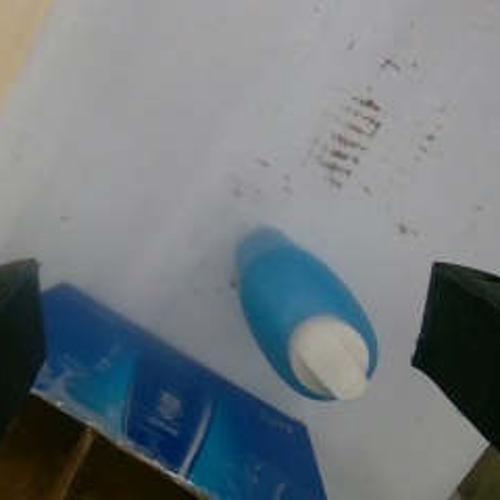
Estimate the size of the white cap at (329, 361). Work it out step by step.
True size ≈ 3.2 cm
Opposite edges: (329, 317), (329, 394)
Size in the image = 394 - 317 = 77 px
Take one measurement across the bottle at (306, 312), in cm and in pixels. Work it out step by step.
True size ≈ 5.3 cm
Opposite edges: (258, 345), (345, 287)
Size in the image = √((345 - 258)² + (345 - 287)²) = 105 px
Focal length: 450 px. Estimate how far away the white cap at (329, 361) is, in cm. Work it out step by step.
Distance = focal length × true size / size in the image = 450 × 3.2 / 77 = 18.7 cm
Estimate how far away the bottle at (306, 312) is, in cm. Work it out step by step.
Distance = focal length × true size / size in the image = 450 × 5.3 / 105 = 22.7 cm
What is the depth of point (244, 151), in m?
0.37
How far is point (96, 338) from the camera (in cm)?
32.2
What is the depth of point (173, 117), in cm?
37.3
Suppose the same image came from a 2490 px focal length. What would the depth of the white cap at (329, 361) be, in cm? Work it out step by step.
Distance = focal length × true size / size in the image = 2490 × 3.2 / 77 = 103.5 cm
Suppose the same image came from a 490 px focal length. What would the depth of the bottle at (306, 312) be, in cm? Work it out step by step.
Distance = focal length × true size / size in the image = 490 × 5.3 / 105 = 24.7 cm
